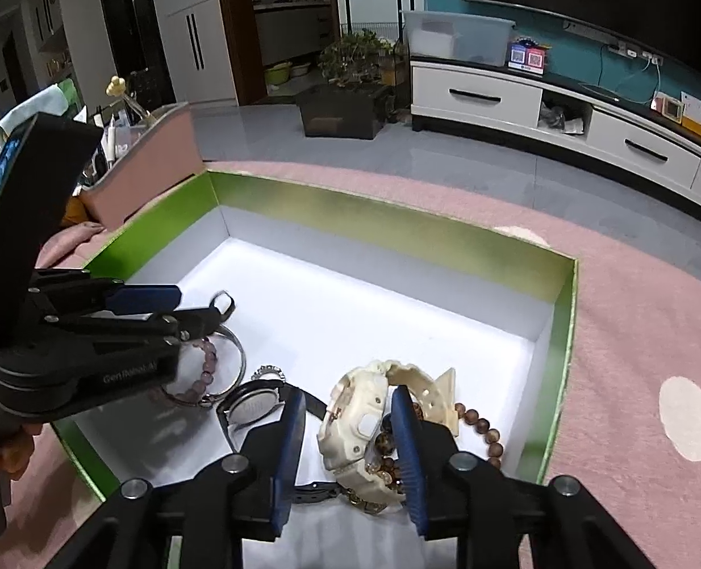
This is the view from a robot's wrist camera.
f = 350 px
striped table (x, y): No striped table in view
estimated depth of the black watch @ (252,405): 0.168 m
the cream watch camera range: 0.125 m
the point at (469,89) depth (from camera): 1.336 m
